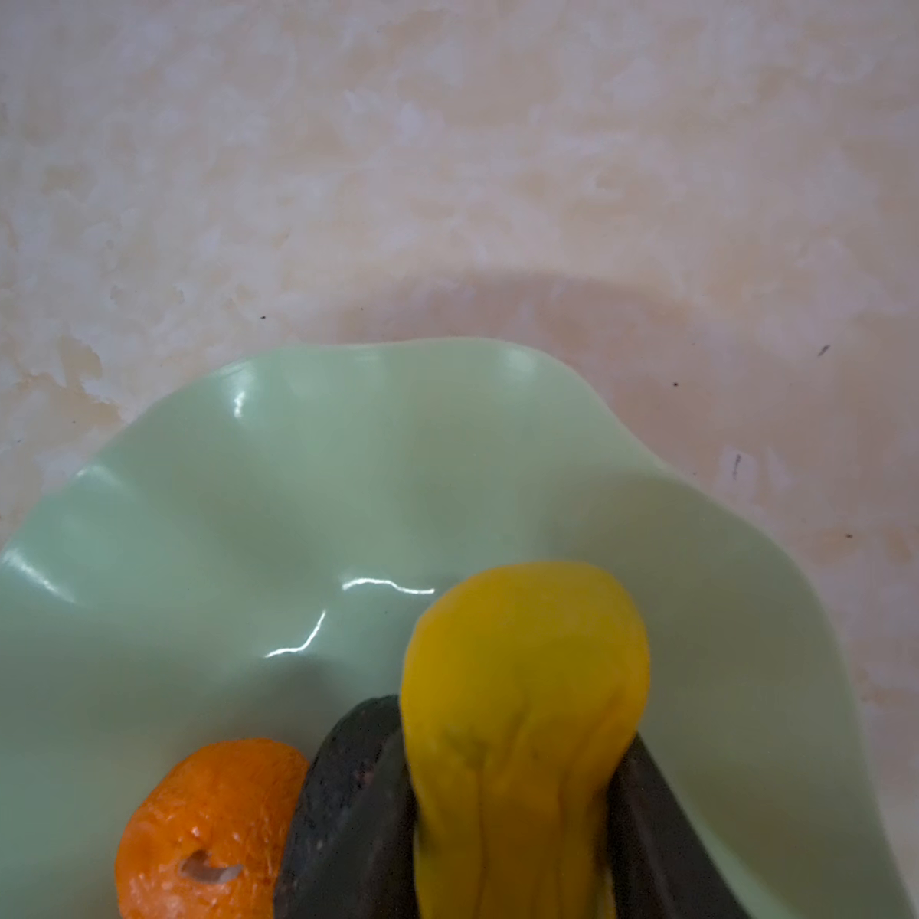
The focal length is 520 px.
Approach-axis distance from fingertips to the small orange, please. [cm] Tell me briefly.
The small orange: 1.3 centimetres.
Based on the wrist camera, what up or down move of the end effector aligns it with the small orange? [cm] Tell me briefly.
About 5.0 centimetres down.
What's the approach distance from the fingertips to the shallow mint-green scalloped fruit bowl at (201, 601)? [cm] Tell me briefly.
Looks like 6.0 centimetres.
